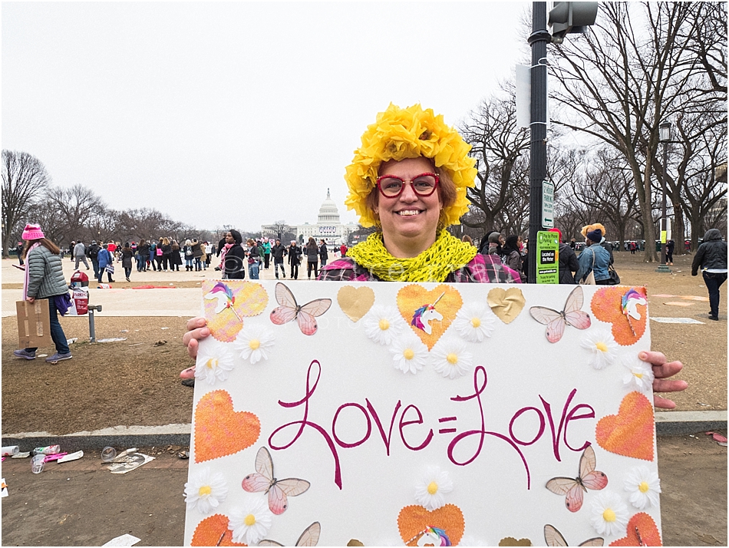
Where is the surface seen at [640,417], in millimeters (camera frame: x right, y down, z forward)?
(834, 435, 1392)

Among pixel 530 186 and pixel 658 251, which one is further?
pixel 658 251

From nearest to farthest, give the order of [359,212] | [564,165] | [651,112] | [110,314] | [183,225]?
[359,212], [110,314], [651,112], [564,165], [183,225]

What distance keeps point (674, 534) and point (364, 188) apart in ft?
8.32

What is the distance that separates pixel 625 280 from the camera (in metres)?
16.4

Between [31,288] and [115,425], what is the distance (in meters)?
2.78

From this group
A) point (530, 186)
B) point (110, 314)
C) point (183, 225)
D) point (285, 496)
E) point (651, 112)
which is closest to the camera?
point (285, 496)

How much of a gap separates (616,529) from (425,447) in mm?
600

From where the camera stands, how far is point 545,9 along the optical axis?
4.48 m

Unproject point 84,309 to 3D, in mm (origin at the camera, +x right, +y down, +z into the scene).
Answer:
(-3889, 496, 6398)

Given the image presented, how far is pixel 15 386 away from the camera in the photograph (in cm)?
477

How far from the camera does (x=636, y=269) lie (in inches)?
853

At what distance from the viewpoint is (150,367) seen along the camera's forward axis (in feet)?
17.8

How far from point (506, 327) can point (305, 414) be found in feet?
2.17

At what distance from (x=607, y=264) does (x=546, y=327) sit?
6.72 metres

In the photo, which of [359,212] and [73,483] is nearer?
[359,212]

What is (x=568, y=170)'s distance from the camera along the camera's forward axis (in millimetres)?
37281

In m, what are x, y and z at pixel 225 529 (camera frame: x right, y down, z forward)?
(-0.40, 0.73, 1.31)

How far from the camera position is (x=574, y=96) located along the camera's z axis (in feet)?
74.6

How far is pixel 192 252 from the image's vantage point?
23.1 metres

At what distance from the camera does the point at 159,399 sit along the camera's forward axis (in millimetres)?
4395

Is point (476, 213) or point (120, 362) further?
point (476, 213)

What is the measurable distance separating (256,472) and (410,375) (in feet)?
1.73
